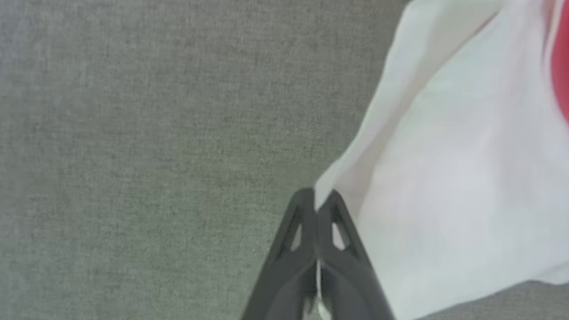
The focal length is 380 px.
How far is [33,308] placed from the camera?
190mm

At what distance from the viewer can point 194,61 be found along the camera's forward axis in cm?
17.4

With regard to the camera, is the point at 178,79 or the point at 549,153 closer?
the point at 549,153

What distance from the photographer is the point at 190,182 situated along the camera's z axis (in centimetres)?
17.8

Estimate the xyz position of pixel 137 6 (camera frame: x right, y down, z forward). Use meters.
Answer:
(-0.066, -0.070, 0.175)

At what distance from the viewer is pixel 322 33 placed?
0.17m

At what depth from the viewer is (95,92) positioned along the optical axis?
0.586 ft

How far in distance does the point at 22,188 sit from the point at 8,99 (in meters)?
0.04

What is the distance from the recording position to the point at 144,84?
176 millimetres

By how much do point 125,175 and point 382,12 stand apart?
13.7 centimetres

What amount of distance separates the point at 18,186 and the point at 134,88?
0.07 m

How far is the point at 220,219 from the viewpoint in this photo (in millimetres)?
179

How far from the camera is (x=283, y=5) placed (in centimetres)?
16.9

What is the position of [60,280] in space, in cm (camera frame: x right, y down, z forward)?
(-10.2, 5.5, 18.7)

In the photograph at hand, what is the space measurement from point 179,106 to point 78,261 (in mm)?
85

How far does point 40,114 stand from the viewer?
182 millimetres

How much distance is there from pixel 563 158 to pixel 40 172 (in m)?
0.22

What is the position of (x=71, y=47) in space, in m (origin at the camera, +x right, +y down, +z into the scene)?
(-0.096, -0.051, 0.179)

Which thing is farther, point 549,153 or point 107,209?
point 107,209

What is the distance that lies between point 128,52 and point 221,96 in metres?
0.05

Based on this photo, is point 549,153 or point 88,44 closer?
point 549,153
